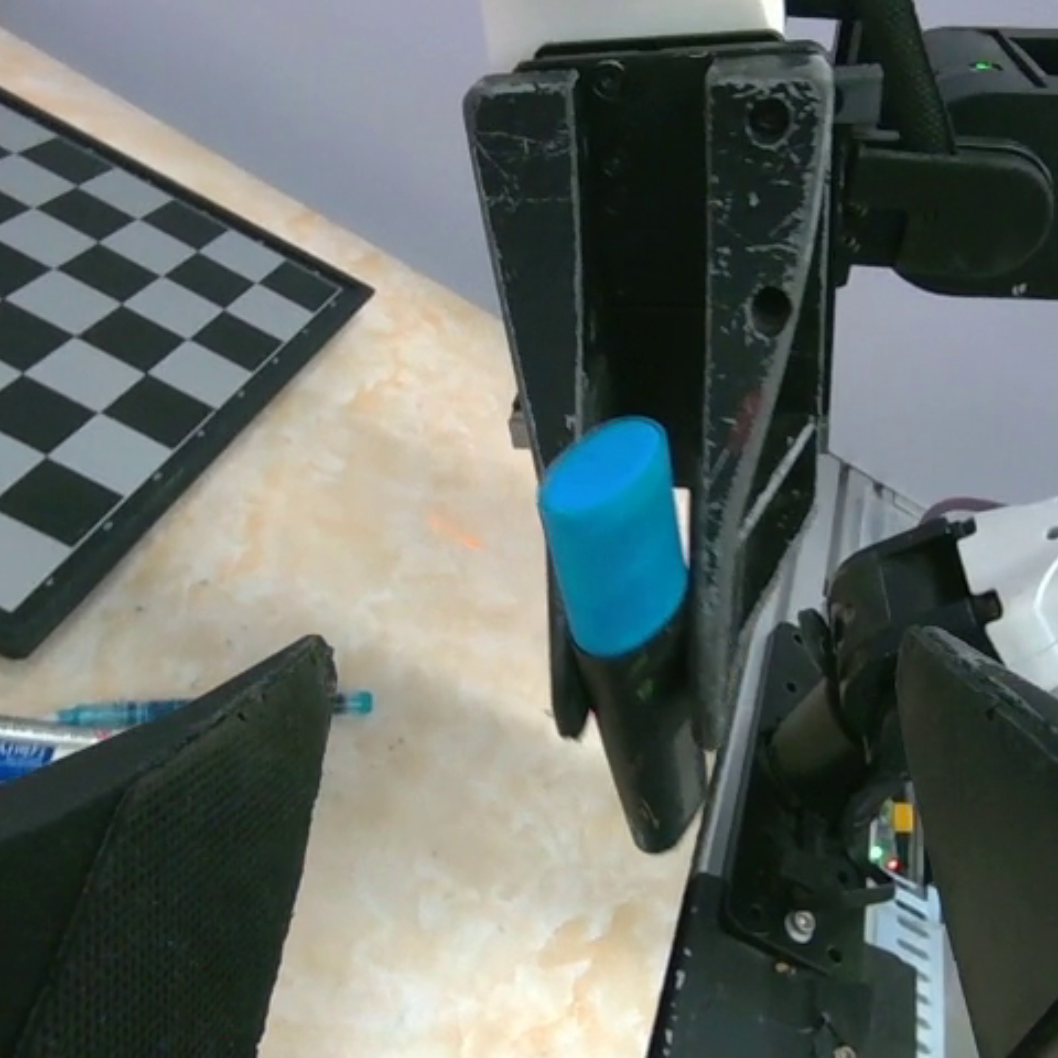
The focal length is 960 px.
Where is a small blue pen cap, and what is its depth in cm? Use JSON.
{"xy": [609, 508], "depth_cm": 14.3}
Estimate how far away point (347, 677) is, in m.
0.41
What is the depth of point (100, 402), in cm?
42.3
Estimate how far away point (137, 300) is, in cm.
47.8
